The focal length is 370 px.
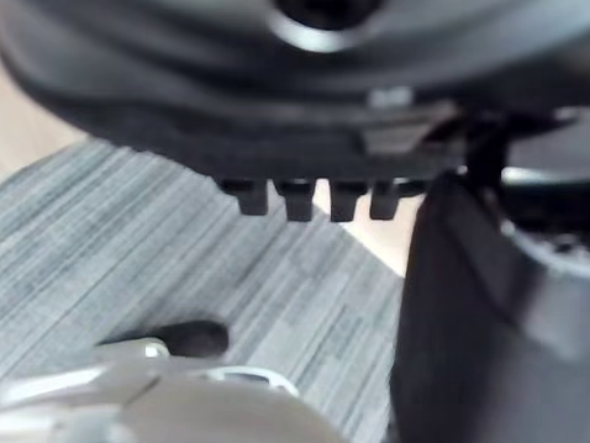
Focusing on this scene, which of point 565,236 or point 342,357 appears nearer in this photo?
point 565,236

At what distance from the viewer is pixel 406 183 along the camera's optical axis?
3.76 inches

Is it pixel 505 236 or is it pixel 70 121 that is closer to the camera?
pixel 505 236

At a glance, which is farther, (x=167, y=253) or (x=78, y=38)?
(x=167, y=253)

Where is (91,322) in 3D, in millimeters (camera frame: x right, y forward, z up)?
(-291, 539, -148)

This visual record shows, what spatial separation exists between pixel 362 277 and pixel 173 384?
64.0 cm

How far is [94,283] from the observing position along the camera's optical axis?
55.6cm

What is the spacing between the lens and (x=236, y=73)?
49 mm

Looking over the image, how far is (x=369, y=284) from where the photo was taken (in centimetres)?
71.2

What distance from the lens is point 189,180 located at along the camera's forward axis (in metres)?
0.65

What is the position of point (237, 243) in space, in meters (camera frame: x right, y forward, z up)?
(-0.100, 0.646, -0.042)

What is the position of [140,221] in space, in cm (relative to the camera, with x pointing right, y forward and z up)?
(-24.6, 60.5, -0.3)

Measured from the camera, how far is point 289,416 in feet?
0.27

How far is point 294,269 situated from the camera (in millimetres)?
667

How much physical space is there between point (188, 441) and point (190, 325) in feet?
1.76

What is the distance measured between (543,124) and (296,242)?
63.8cm

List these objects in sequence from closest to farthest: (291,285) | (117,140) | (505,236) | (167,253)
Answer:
(505,236) < (117,140) < (167,253) < (291,285)

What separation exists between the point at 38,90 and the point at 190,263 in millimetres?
566

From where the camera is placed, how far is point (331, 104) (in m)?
0.05

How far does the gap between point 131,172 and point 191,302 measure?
236 millimetres

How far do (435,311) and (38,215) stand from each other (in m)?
0.65

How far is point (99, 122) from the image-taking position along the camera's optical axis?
0.07 metres

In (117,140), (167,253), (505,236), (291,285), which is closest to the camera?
(505,236)
